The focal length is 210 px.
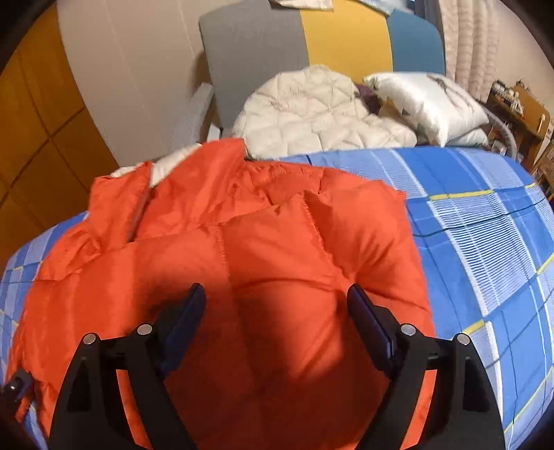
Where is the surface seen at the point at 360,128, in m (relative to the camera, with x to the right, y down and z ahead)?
(0.222, -0.276, 0.493)

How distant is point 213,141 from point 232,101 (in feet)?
2.09

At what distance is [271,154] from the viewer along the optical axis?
0.46 meters

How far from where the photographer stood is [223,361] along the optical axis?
0.10m

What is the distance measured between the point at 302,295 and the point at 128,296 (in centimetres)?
11.6

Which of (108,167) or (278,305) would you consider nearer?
(278,305)

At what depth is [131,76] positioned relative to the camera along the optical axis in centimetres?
76.5

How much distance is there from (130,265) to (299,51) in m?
0.87

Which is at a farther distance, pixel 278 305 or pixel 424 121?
pixel 424 121

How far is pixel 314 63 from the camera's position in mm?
637

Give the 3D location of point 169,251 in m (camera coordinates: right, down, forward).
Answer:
(-0.075, 0.014, 0.135)

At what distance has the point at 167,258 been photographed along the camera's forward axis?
13.2 centimetres

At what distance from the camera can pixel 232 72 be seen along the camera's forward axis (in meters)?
0.64

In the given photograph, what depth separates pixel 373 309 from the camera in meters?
0.09

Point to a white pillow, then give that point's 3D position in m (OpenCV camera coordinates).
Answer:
[430, 104], at (0.454, -0.379, 0.427)

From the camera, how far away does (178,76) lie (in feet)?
2.82

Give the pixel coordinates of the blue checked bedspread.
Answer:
(484,243)

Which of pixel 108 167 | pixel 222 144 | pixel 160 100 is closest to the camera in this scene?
pixel 222 144

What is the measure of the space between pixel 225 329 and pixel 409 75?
84.8cm

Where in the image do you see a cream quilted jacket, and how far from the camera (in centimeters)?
(311, 111), 58.4 centimeters
